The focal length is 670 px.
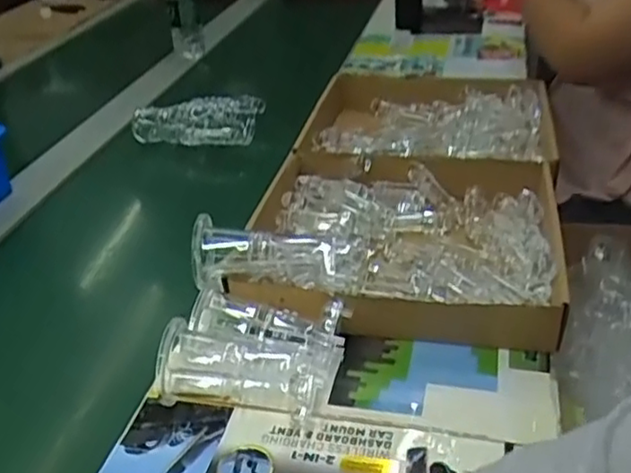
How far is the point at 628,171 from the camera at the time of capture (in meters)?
0.94

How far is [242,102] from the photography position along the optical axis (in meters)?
1.06

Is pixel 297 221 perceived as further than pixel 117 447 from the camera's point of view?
Yes

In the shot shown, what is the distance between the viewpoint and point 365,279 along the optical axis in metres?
0.67

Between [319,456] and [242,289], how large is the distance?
0.17 m

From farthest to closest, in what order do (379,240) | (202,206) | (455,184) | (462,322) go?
(202,206)
(455,184)
(379,240)
(462,322)

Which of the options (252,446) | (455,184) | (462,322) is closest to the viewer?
(252,446)

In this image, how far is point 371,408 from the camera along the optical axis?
0.55m

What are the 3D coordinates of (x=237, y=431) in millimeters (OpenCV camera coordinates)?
(-63, 156, 538)

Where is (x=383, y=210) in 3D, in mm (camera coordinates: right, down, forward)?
(75, -28, 746)

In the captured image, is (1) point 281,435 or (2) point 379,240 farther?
(2) point 379,240

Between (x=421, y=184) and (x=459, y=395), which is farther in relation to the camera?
(x=421, y=184)

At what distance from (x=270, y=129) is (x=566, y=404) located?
60.5 centimetres

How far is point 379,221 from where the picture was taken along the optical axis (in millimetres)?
752

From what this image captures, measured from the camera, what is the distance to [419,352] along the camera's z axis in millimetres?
581

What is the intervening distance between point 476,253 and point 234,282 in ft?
0.80

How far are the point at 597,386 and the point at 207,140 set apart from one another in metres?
0.62

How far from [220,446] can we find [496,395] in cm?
22.5

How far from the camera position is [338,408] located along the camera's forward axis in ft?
1.79

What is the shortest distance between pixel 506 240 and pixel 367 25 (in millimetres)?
1300

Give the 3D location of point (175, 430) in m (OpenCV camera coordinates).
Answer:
(-0.113, 0.157, 0.541)

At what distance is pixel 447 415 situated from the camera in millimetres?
526

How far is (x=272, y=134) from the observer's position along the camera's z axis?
3.548ft
